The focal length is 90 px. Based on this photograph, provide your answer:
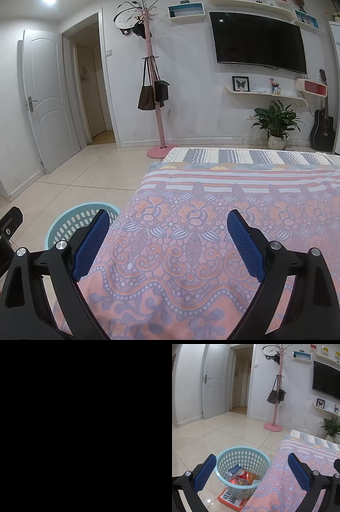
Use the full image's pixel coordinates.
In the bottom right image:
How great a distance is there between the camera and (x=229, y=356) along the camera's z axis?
1786mm

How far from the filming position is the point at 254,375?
1.739m

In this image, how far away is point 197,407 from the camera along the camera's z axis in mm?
1590

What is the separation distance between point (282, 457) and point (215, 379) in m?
2.138

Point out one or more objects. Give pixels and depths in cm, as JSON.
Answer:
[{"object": "blue basket", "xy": [229, 457], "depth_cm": 47.2}]

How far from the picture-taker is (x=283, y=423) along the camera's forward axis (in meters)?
1.833

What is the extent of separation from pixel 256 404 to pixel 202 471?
1978 millimetres

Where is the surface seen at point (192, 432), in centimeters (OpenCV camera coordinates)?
(-104.1, 6.4, 119.9)

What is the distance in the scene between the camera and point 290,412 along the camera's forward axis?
1704mm

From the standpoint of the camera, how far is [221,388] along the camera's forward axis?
2.010 m

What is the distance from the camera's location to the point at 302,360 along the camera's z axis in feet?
3.972

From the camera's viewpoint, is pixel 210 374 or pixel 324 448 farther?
pixel 210 374

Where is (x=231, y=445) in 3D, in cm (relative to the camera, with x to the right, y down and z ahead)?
(-30.4, 21.2, 105.2)

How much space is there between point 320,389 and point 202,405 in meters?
2.396

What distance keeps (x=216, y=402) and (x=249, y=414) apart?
2.866 feet

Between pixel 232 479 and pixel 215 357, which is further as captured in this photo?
pixel 215 357

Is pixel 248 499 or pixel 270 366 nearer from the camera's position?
pixel 248 499

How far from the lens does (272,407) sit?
5.996 ft
